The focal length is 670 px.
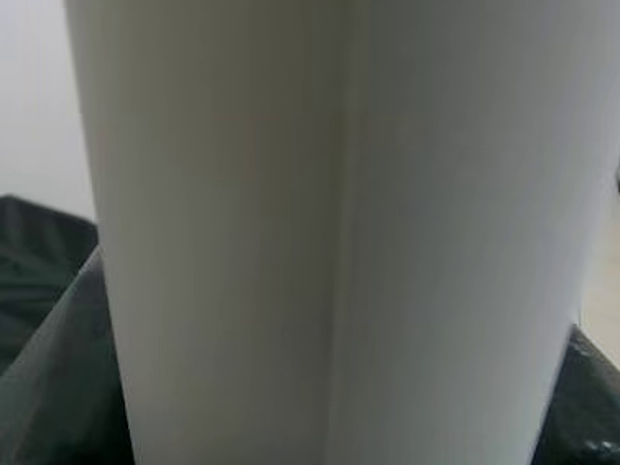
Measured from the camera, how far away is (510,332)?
0.206 feet

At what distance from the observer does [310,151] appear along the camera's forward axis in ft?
0.170

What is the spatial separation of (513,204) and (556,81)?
0.010 m

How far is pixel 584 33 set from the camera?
52mm

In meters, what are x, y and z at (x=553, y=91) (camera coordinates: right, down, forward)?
(0.019, -0.011, 0.053)

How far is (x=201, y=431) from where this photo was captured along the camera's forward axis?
58 mm

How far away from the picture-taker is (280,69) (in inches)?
1.95

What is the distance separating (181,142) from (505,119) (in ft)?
0.083

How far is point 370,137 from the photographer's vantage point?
0.051 meters

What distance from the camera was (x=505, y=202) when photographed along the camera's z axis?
56 mm

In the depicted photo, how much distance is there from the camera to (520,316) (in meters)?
0.063

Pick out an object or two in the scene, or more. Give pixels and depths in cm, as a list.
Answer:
- leg (356, 176): 5.2 cm

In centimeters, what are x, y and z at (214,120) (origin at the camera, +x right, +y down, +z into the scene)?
(-0.8, -0.9, 5.2)
